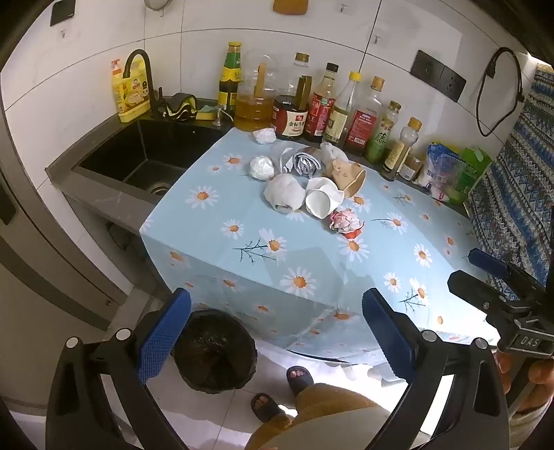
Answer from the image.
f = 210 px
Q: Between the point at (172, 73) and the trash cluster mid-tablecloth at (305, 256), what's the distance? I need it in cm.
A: My estimate is 78.9 centimeters.
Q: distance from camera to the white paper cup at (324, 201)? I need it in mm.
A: 380 millimeters or so.
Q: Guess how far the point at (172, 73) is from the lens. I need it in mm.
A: Looks like 557 millimeters.
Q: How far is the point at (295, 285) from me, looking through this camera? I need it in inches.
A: Approximately 12.6 inches.
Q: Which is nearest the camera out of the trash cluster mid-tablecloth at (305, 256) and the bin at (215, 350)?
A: I'd say the trash cluster mid-tablecloth.
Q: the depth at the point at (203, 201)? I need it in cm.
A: The depth is 39.2 centimeters.
